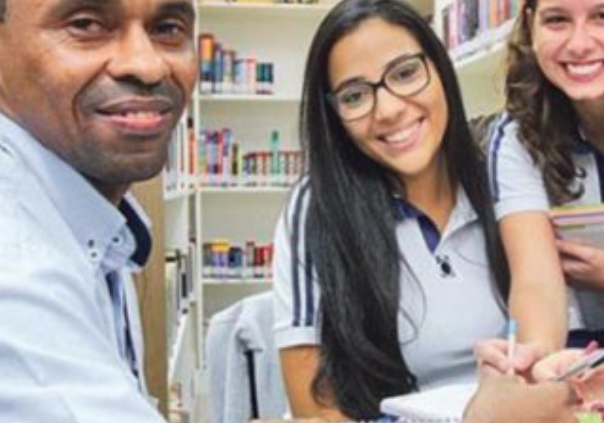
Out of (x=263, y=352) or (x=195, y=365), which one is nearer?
(x=263, y=352)

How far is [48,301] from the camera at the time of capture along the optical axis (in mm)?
759

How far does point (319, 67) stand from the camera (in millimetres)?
1767

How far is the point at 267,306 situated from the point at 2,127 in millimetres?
1046

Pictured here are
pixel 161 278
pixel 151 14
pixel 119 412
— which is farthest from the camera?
pixel 161 278

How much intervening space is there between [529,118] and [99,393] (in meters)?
1.27

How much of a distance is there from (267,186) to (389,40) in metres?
4.12

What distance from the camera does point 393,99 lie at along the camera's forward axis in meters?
1.70

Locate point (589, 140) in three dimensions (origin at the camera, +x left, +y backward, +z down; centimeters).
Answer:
(-54, -181, -14)

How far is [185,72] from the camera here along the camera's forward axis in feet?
3.73

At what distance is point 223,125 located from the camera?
6021 millimetres

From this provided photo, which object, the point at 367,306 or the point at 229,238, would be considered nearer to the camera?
the point at 367,306

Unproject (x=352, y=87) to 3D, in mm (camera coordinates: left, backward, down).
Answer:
(-89, -1722, -216)

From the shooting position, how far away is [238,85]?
19.2ft

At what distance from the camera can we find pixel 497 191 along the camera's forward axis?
69.2 inches

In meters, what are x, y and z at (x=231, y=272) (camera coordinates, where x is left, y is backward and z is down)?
(0.40, -5.80, 0.36)

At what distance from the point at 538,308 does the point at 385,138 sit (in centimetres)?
40

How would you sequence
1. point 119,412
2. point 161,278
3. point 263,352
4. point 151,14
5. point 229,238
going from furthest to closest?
point 229,238 > point 161,278 > point 263,352 > point 151,14 > point 119,412

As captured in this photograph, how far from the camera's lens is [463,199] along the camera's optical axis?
1.80m

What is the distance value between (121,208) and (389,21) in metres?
0.73

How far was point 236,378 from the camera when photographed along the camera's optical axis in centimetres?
196

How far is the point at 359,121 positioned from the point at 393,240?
0.22 m
